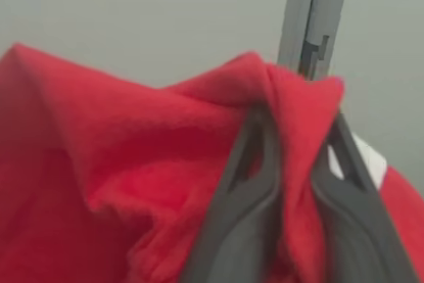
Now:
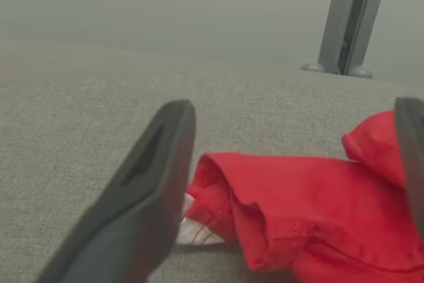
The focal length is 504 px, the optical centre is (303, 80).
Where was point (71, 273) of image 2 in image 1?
on the gripper
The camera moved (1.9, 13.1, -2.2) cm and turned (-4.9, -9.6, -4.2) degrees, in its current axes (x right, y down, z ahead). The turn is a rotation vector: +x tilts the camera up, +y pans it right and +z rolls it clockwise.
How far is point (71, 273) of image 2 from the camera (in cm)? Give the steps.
Same point in image 1: it moves with the camera, so can't triangulate
Depth by eye ≈ 6.5 cm
